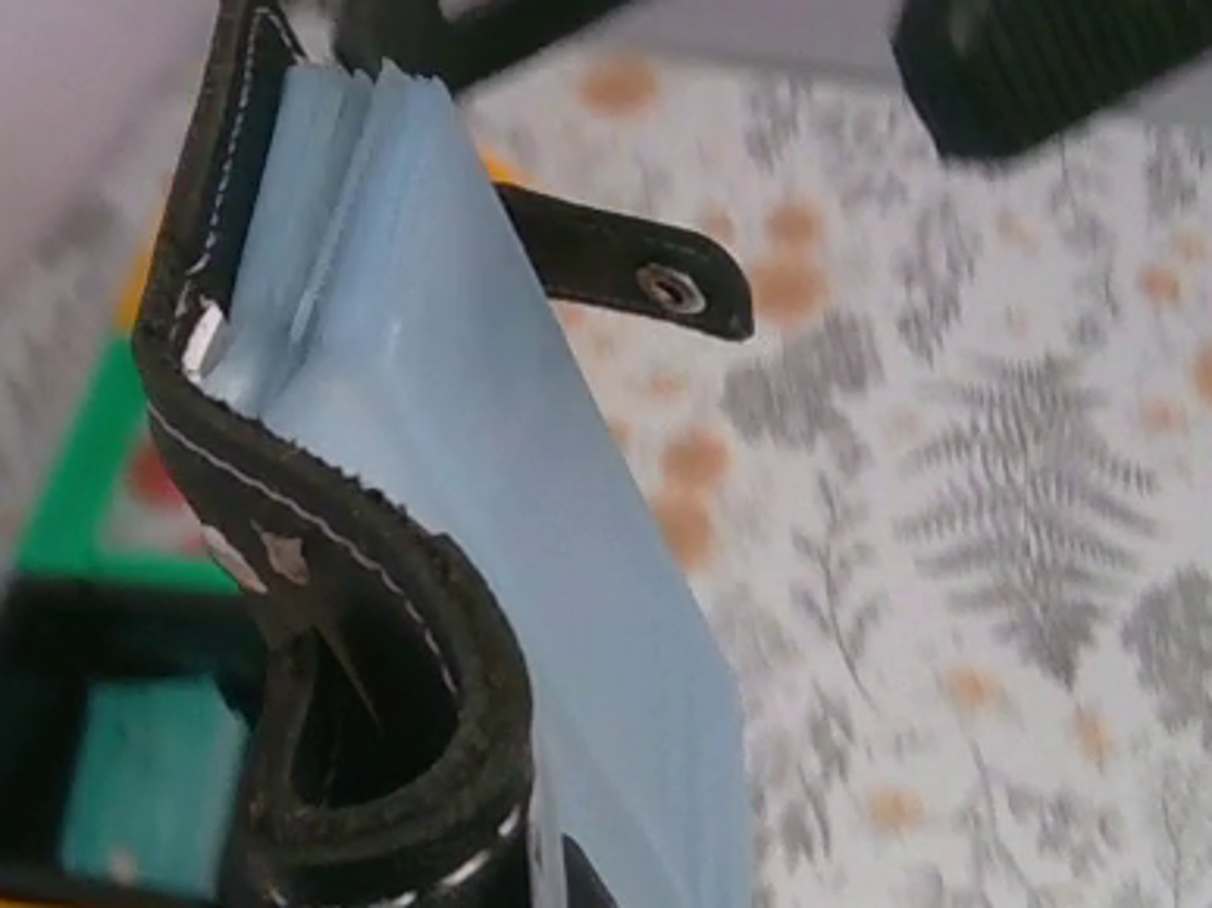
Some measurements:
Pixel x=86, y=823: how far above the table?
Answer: 1.9 centimeters
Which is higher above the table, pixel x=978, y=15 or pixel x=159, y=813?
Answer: pixel x=978, y=15
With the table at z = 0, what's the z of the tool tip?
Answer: 39.9 centimeters
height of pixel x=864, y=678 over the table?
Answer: 0.0 centimeters
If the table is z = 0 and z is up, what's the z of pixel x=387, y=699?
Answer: 42.3 centimeters
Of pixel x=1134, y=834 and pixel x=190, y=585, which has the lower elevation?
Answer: pixel x=1134, y=834
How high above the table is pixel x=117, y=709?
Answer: 1.9 centimeters
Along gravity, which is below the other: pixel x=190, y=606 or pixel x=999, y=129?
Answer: pixel x=190, y=606
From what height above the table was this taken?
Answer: 49.4 centimeters
